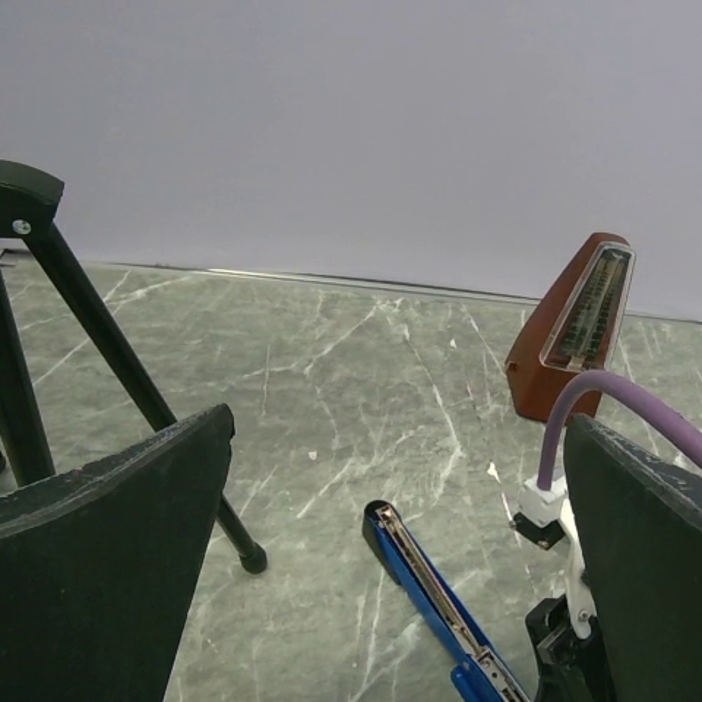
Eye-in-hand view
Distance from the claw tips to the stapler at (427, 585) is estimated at 32.2 cm.
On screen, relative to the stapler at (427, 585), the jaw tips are higher.
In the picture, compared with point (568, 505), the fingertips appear higher.
